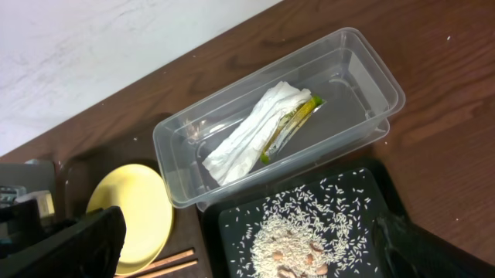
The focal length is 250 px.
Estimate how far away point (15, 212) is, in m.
0.349
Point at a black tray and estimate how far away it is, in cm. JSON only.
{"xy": [222, 236], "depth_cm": 40.0}
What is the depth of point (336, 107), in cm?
39.8
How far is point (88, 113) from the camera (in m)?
0.565
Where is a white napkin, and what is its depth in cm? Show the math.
Position in the image: (229, 162)
Endpoints: (215, 178), (296, 89)
Size in the image = √((296 - 215)² + (178 - 89)²) = 120 px
Physical size ≈ 19.4 cm
Distance from the camera = focal length × physical size / size in the image = 250 × 19.4 / 120 = 40.4 cm
